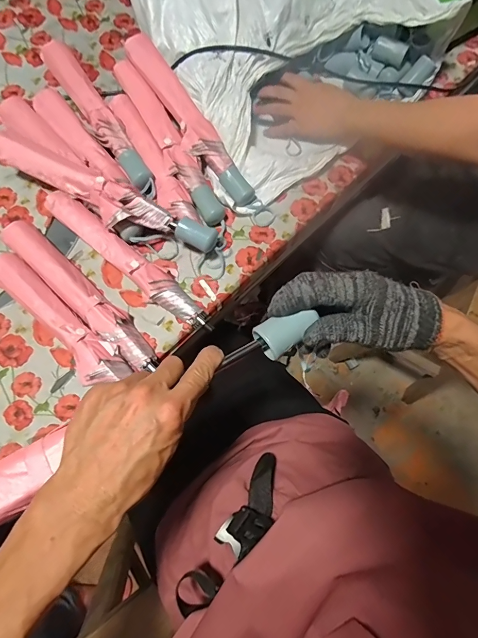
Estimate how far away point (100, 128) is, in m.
0.609
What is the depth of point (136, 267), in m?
0.544
